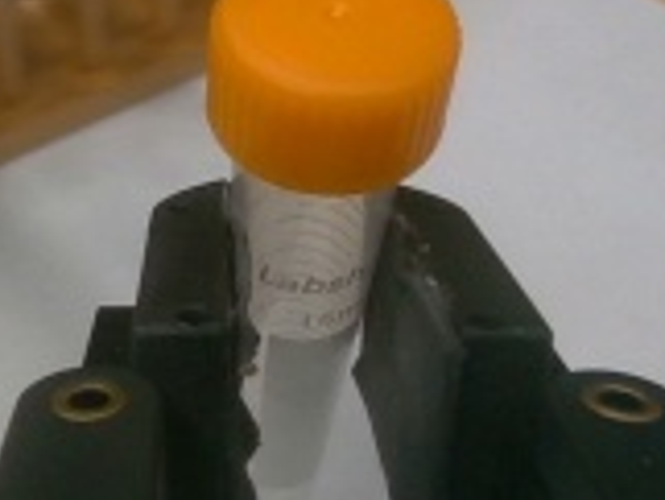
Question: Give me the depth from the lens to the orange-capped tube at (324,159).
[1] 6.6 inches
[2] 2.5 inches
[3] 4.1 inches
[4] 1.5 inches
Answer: 2

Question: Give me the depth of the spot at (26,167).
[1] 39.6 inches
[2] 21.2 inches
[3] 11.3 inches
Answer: 3

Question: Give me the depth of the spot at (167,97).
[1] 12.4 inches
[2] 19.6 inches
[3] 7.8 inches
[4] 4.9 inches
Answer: 1

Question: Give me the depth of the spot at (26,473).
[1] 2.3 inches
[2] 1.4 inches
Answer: 1

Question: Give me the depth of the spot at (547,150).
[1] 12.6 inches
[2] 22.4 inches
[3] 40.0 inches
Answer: 1

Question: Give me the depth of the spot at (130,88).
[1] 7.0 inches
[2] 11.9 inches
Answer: 2

